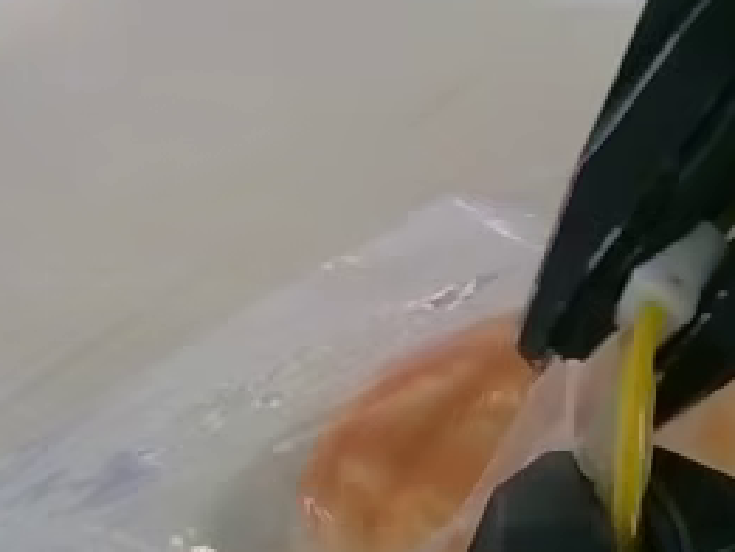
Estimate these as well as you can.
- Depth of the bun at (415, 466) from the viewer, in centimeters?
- 18.1 cm.
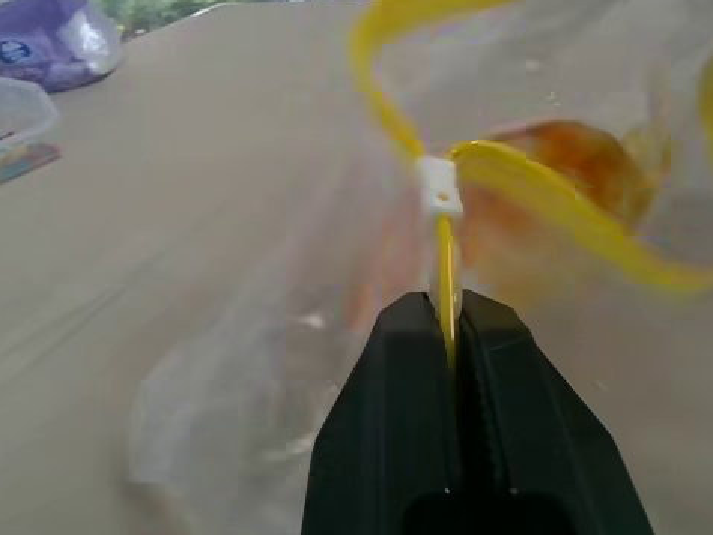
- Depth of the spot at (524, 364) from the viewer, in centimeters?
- 7.0 cm.
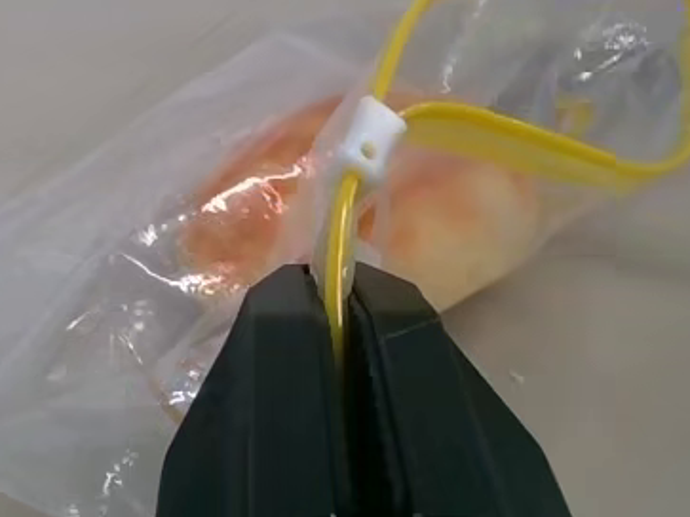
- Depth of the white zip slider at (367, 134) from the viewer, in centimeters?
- 9.2 cm.
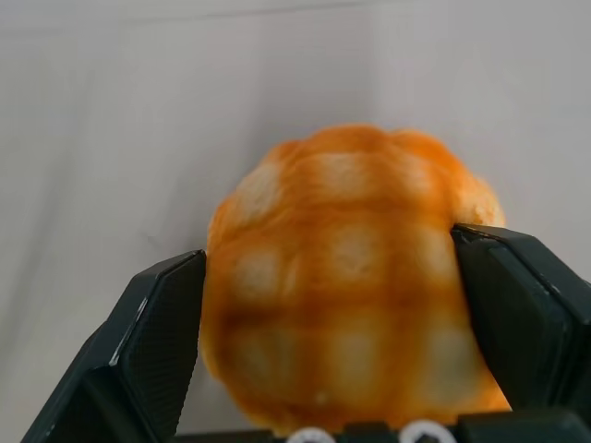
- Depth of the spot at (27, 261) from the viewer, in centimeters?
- 13.4 cm.
